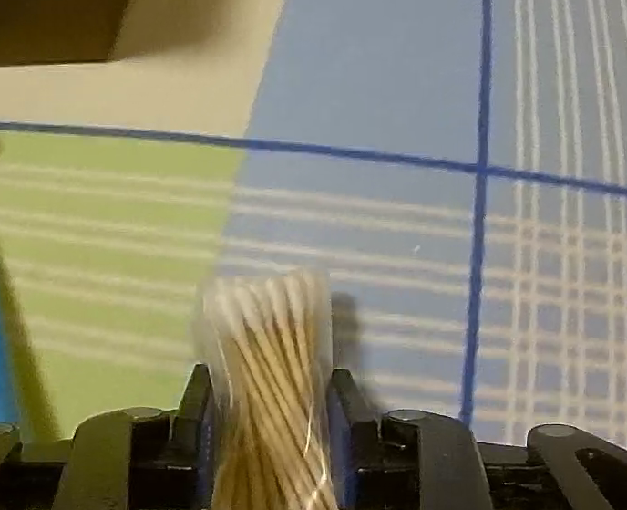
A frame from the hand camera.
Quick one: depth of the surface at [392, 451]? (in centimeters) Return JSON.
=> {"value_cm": 10.0}
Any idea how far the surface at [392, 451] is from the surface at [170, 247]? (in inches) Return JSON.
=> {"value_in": 4.6}
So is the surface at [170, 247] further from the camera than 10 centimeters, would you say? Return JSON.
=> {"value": true}
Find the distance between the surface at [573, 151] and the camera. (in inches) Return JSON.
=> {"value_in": 8.1}
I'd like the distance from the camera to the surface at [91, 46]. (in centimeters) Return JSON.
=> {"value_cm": 22.2}
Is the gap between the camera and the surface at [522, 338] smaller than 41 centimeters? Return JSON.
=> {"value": true}
